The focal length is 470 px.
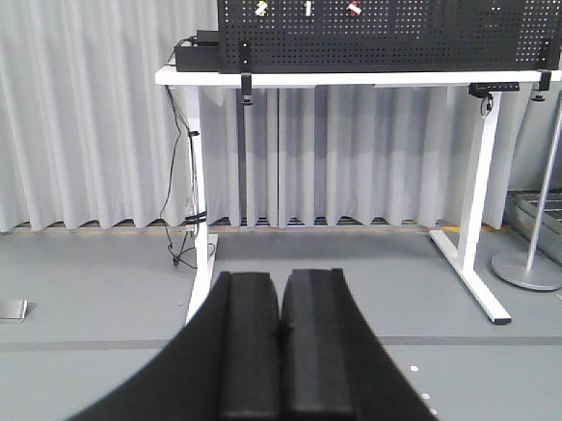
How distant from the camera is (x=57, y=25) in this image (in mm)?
1939

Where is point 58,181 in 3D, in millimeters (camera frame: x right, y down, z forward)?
(-1007, -132, 2165)

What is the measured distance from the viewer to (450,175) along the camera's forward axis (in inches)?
88.61

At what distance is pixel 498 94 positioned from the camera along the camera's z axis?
63.12 inches

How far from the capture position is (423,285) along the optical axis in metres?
1.879

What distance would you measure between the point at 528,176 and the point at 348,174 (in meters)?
0.958

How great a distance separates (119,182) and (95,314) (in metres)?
0.750

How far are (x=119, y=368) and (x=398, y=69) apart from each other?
3.898 feet

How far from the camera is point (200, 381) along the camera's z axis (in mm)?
79

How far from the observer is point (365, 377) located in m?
0.083

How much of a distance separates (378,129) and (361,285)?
0.724m

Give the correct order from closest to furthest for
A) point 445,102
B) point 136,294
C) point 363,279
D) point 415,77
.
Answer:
point 415,77
point 136,294
point 363,279
point 445,102

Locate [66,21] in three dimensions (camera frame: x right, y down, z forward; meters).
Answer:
(-0.868, -0.767, 1.904)

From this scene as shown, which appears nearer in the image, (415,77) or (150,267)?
(415,77)

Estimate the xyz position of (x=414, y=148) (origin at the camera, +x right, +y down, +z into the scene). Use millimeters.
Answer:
(616, -284, 2184)

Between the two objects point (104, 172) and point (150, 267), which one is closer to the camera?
point (150, 267)

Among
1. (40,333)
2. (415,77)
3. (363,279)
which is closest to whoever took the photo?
(415,77)

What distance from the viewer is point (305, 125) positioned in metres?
2.085

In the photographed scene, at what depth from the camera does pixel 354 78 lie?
4.391 feet

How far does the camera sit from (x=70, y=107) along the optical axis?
6.800 ft

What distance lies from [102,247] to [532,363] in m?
1.699

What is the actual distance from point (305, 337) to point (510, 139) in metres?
2.298
